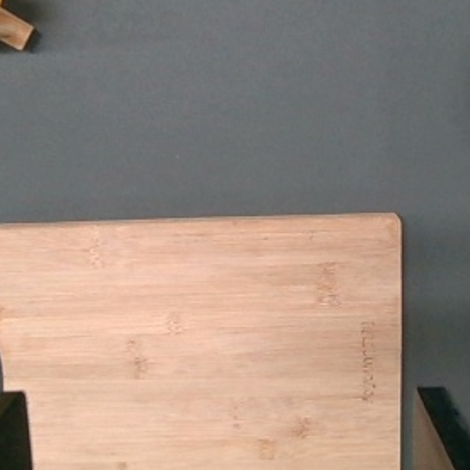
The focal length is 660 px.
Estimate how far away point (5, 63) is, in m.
0.510
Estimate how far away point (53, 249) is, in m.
0.522
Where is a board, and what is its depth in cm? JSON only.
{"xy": [198, 358], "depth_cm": 53.5}
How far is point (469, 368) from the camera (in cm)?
54.6
